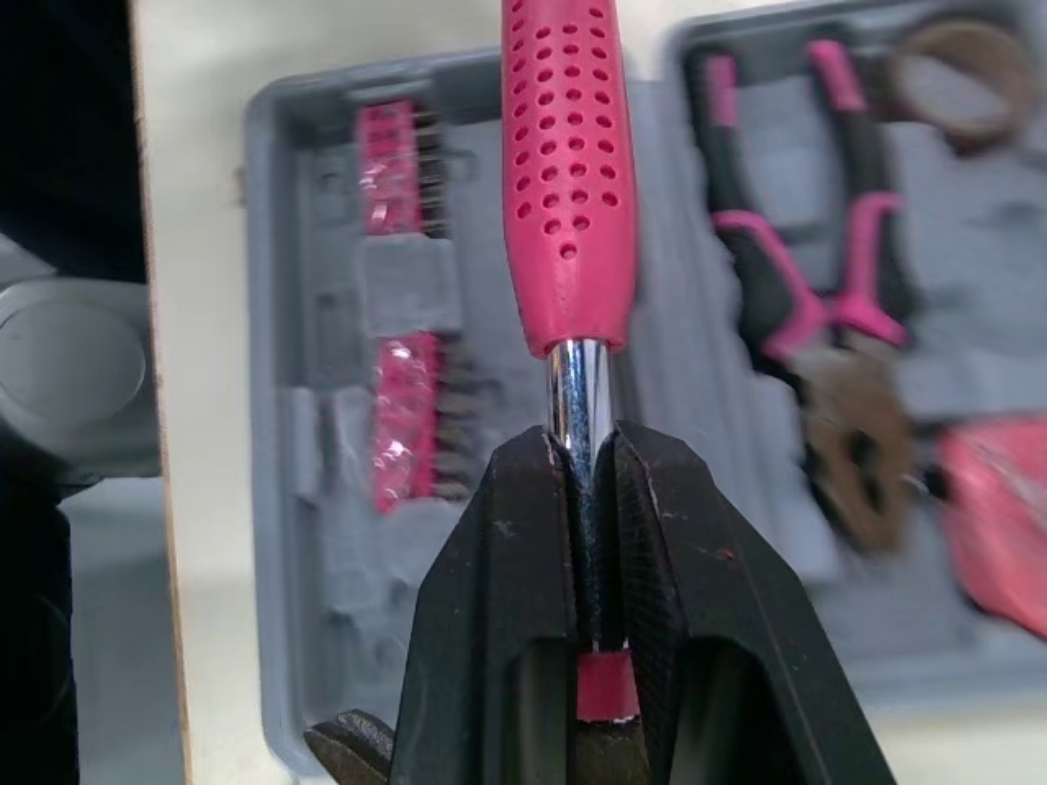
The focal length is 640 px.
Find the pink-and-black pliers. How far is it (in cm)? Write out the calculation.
Position in the image: (835, 344)
Edges: (740, 313), (903, 273)
Size in pixels = sqrt((903 - 740)**2 + (313 - 273)**2) = 168 px
Actual size ~ 4.7 cm
Distance from the camera = focal length * actual size / size in pixels = 640 * 4.7 / 168 = 17.9 cm
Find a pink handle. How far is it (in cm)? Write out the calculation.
Position in the image: (568, 183)
Edges: (505, 179), (634, 176)
Size in pixels = sqrt((634 - 505)**2 + (179 - 176)**2) = 129 px
Actual size ~ 2.2 cm
Distance from the camera = focal length * actual size / size in pixels = 640 * 2.2 / 129 = 10.9 cm
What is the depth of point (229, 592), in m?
0.185
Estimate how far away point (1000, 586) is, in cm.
15.4
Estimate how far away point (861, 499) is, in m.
0.162
